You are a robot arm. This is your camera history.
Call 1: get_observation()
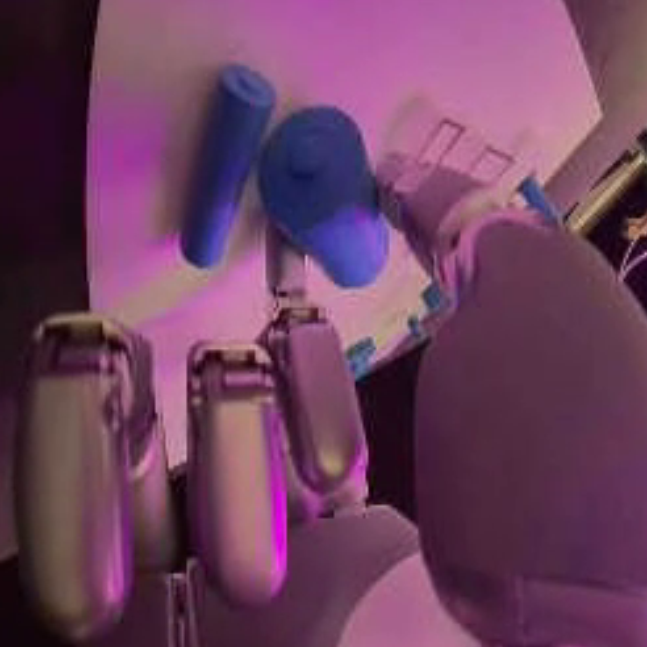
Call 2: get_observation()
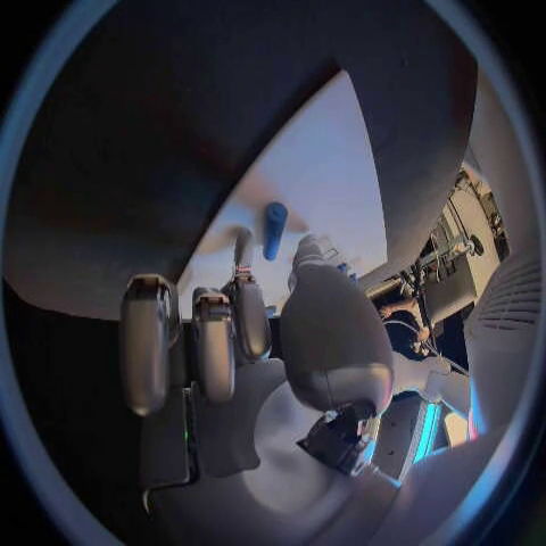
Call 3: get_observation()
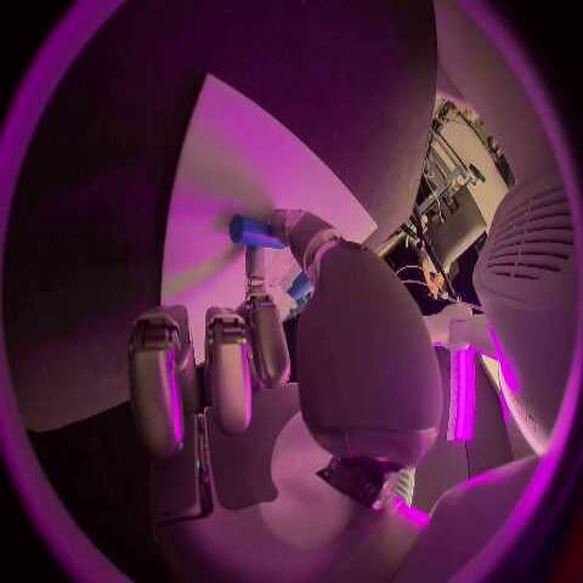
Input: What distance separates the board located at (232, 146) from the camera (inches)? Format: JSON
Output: {"estimate_in": 2.4}
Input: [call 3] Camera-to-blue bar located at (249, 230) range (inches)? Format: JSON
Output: {"estimate_in": 3.9}
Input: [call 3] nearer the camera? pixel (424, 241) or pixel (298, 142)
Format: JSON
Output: {"estimate": "pixel (298, 142)"}
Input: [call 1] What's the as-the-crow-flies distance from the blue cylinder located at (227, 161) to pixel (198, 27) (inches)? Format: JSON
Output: {"estimate_in": 1.0}
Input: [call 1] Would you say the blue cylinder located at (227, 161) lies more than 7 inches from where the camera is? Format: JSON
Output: {"estimate": false}
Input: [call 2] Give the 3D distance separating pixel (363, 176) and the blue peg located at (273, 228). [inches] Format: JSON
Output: {"estimate_in": 3.1}
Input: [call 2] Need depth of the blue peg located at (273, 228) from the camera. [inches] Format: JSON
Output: {"estimate_in": 4.2}
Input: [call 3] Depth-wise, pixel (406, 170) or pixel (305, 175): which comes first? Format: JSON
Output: {"estimate": "pixel (305, 175)"}
